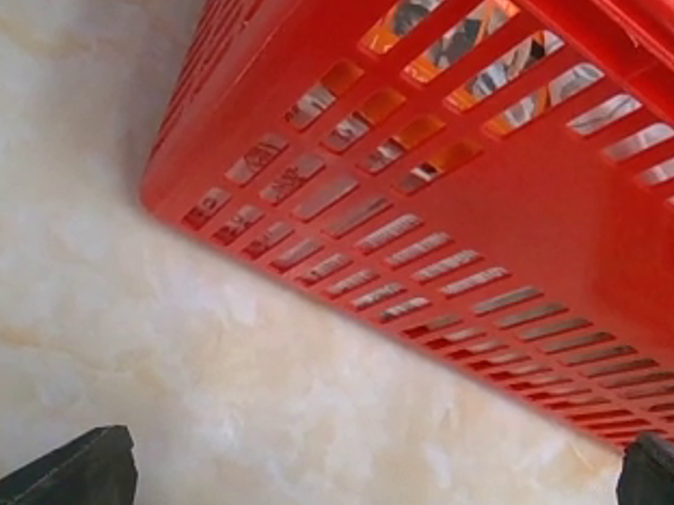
Input: What distance separates the spot at pixel (139, 503) from the camera?
Output: 0.324 meters from the camera.
Input: Need the farther of the spot at pixel (83, 5) and the spot at pixel (651, 65) from the camera.
Output: Looks like the spot at pixel (83, 5).
Input: How far from the camera would you say the spot at pixel (517, 29) is?
Output: Approximately 0.211 meters.
Input: Tell me how far it is between the spot at pixel (139, 503) and the spot at pixel (284, 160).
Output: I get 0.146 meters.
Input: The spot at pixel (407, 65) and the spot at pixel (610, 441): which one is nearer to the camera?
Output: Closer: the spot at pixel (407, 65)
Input: Can you tell if the spot at pixel (284, 160) is more than 0.55 meters away from the camera? Yes or no?
Output: No.
